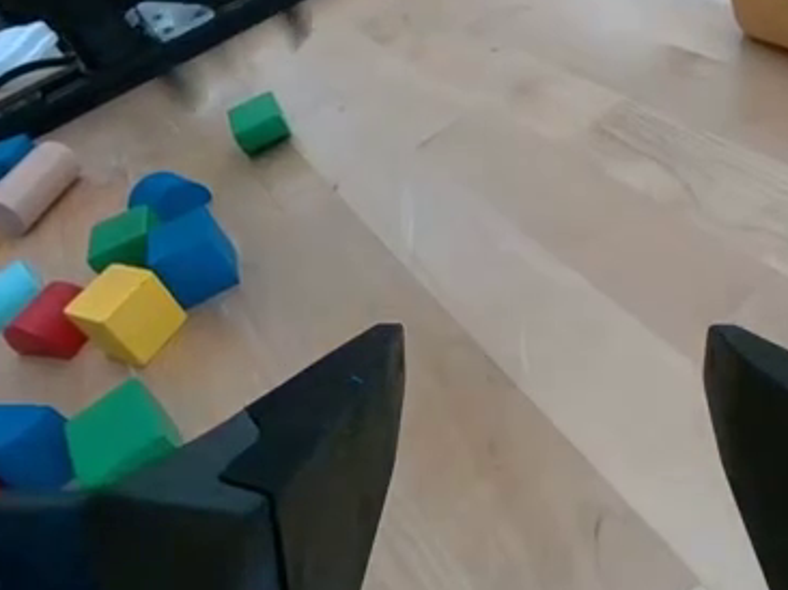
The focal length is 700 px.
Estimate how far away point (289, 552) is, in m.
0.064
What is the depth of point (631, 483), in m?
0.199
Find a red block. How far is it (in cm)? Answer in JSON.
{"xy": [41, 332], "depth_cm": 31.2}
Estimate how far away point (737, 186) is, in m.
0.279
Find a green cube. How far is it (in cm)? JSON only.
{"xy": [123, 431], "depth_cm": 24.3}
